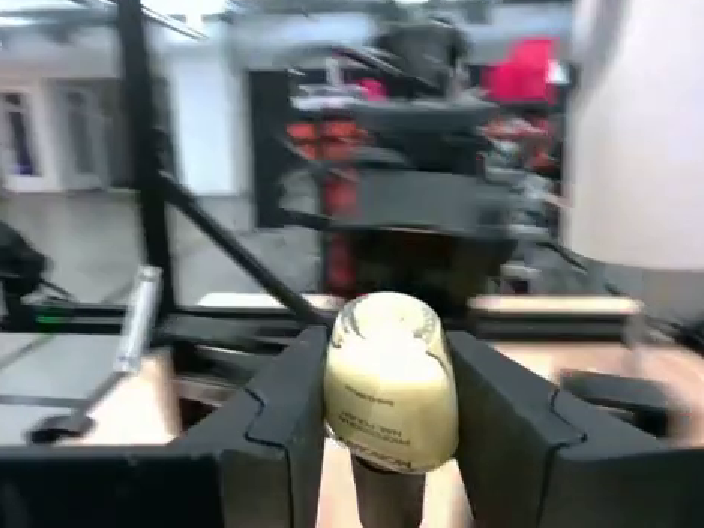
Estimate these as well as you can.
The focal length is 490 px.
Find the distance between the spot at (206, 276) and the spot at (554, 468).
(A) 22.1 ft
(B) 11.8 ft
B
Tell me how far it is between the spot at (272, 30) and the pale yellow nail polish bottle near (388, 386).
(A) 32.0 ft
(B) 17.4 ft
B
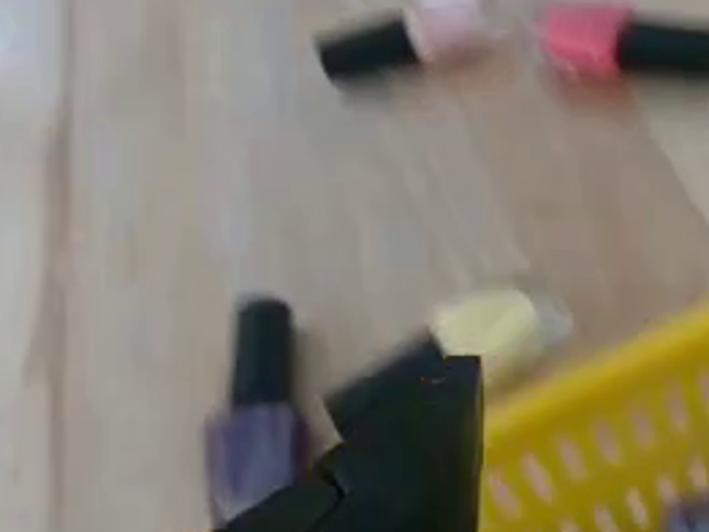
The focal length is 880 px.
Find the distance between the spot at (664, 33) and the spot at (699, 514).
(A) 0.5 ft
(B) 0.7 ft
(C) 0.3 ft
A
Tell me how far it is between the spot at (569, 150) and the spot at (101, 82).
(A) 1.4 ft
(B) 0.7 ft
B
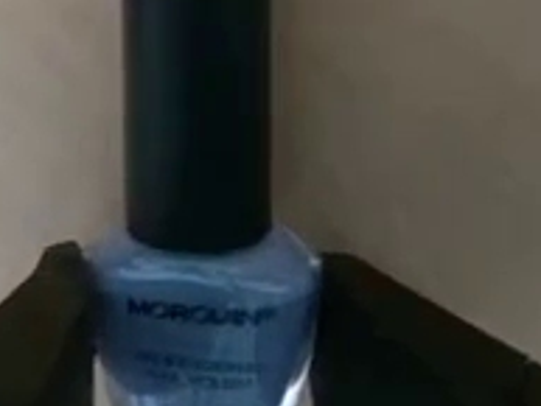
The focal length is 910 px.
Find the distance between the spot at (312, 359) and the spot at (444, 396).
0.1 ft
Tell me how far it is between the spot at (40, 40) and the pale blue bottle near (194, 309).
0.1 ft
